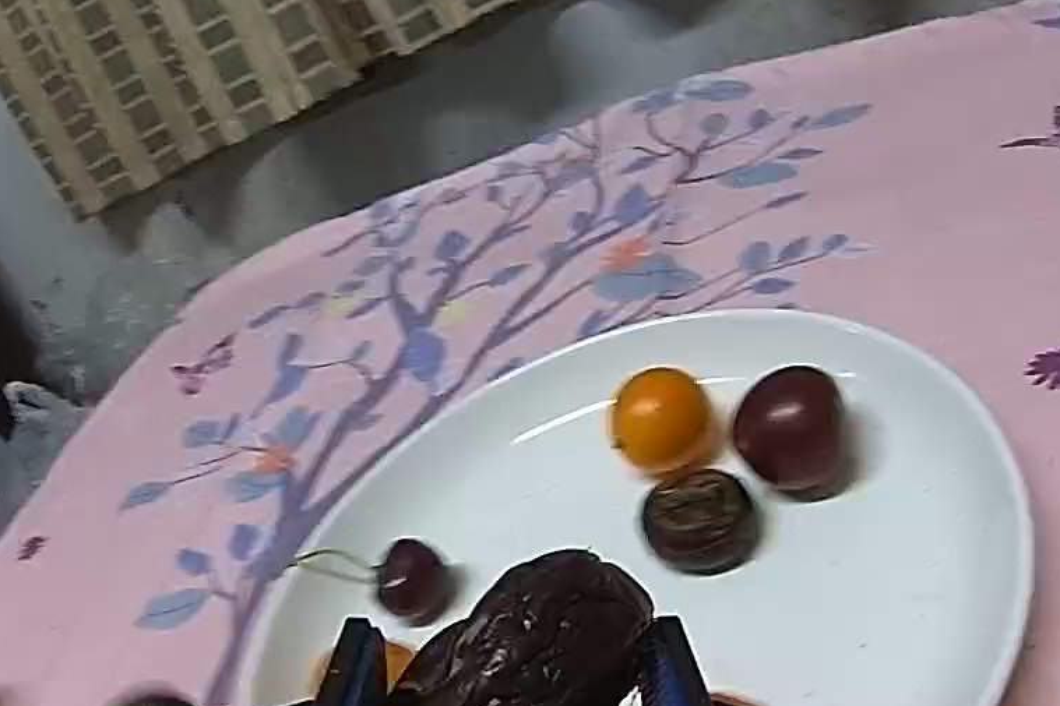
The distance from the camera to the dark wrinkled fruit @ (700, 523) comes out to 10 in.
